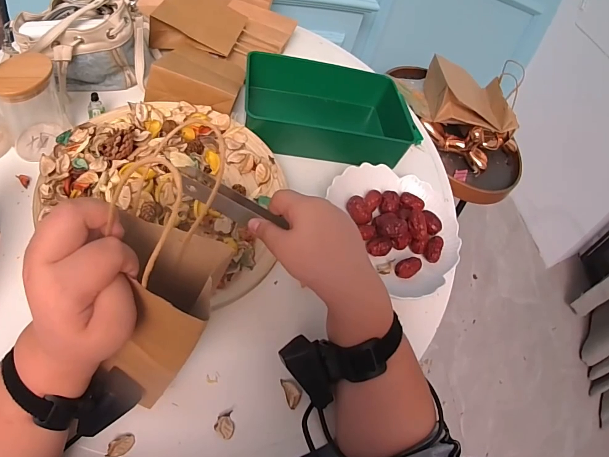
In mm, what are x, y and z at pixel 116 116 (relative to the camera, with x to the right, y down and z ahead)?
(-236, -140, 422)

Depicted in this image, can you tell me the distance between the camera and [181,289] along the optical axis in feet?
0.918

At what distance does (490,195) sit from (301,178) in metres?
0.603

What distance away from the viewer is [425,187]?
0.505 metres

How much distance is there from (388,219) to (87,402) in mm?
379

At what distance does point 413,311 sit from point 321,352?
0.177 metres

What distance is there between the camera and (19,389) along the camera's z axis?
0.631ft

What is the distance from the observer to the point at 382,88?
24.24 inches

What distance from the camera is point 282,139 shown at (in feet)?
1.680

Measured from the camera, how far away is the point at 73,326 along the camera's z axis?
6.71 inches

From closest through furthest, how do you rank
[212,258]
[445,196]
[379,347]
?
[212,258]
[379,347]
[445,196]

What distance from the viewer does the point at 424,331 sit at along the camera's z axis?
0.447 metres

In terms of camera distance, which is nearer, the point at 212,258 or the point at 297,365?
the point at 212,258

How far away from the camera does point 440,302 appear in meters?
0.473

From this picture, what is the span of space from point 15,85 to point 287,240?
350mm

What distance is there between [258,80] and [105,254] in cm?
46.2

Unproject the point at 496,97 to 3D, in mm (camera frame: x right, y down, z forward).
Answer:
(525, -309, 865)

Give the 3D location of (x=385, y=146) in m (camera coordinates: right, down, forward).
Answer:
(0.128, -0.121, 0.570)

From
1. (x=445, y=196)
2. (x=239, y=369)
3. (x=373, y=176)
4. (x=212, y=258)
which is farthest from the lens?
(x=445, y=196)

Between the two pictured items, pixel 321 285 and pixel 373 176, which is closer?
pixel 321 285

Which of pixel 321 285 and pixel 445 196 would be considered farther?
pixel 445 196

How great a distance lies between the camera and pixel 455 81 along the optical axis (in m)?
0.844

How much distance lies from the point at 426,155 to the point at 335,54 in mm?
290
